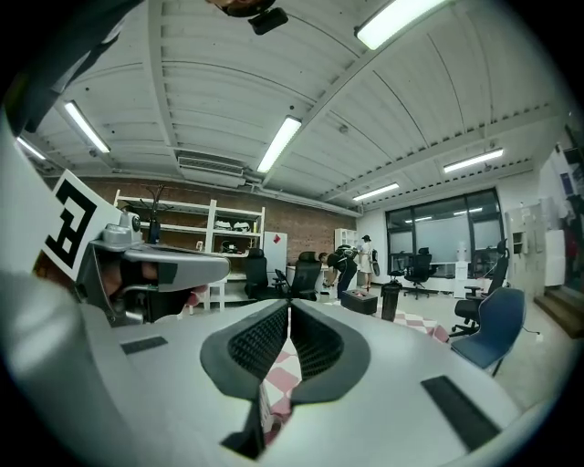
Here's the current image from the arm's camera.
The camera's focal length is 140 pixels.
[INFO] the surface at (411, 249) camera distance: 3.56 metres
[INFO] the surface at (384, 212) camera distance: 4.36 metres
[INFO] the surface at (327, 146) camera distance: 2.18 metres
